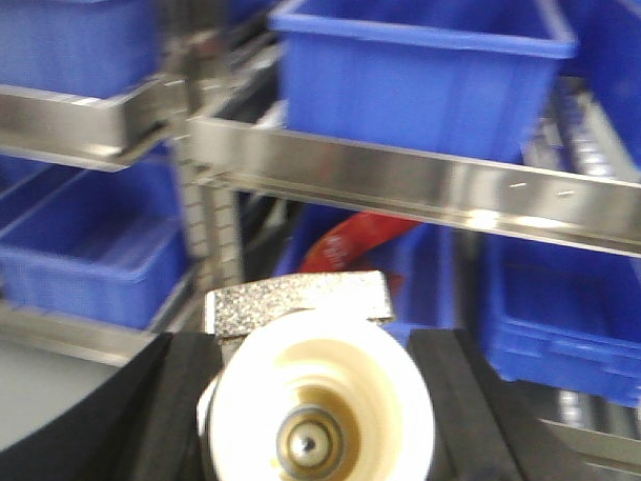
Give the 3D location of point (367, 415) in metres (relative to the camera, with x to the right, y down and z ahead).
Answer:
(0.008, 0.031, 0.096)

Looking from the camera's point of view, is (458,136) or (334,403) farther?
(458,136)

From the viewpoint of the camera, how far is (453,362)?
0.101 meters

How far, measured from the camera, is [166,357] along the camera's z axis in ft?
0.337

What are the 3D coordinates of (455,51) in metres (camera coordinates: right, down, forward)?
(0.163, -0.230, 0.627)

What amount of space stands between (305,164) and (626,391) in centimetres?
77.9

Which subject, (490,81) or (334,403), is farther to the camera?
(490,81)

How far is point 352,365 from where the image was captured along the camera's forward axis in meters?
0.100

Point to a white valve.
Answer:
(318, 413)

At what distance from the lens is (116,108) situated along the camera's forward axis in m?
0.731

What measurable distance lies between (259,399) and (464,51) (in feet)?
2.015

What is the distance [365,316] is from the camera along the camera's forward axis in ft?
0.396

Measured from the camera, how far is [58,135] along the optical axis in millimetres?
766

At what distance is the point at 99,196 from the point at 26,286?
0.763 ft

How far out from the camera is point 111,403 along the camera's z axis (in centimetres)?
8.4

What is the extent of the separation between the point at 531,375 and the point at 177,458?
965 mm

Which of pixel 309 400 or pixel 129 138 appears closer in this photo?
pixel 309 400

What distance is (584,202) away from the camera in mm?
642
